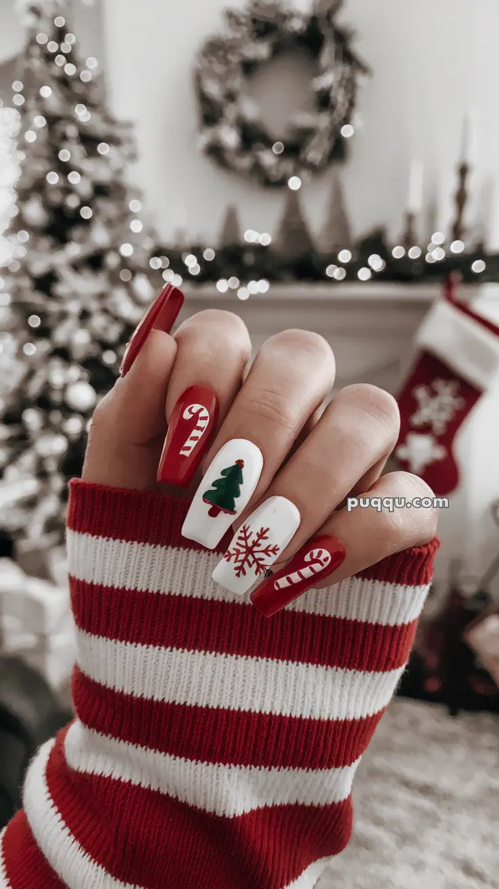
From the lens, point [212, 630] is about 0.157 m away.
From the lens, the white nail at [223, 492] is about 0.138 m away.
From the lens, the knit sweater cuff at [171, 518] is about 0.155 m away.
